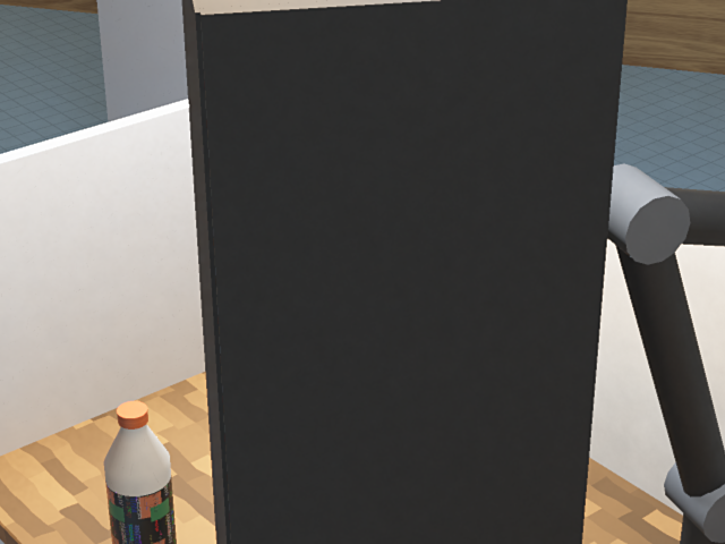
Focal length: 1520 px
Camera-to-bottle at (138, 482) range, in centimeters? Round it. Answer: 149
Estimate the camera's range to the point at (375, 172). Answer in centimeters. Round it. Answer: 111
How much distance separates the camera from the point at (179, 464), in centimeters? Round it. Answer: 175
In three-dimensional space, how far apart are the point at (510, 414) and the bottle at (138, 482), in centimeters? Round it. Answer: 44
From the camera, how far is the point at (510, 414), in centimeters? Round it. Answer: 123
